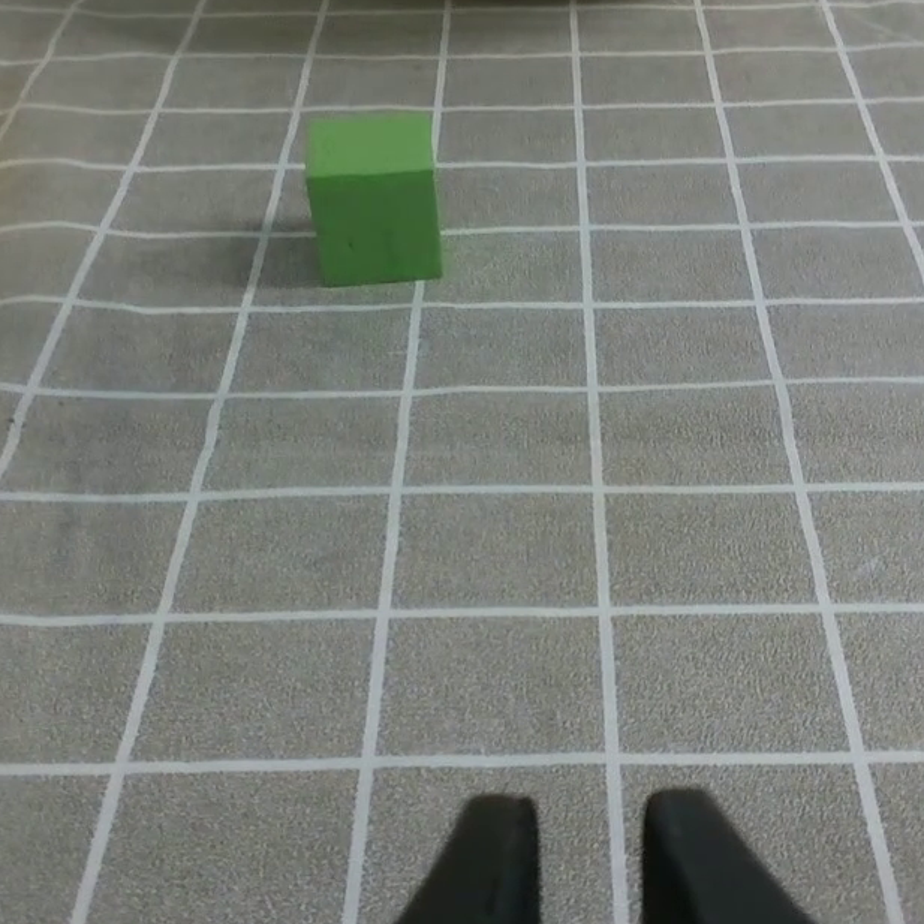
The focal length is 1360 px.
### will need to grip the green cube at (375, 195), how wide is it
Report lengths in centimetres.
About 3.5 centimetres

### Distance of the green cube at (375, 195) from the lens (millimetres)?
About 380 millimetres

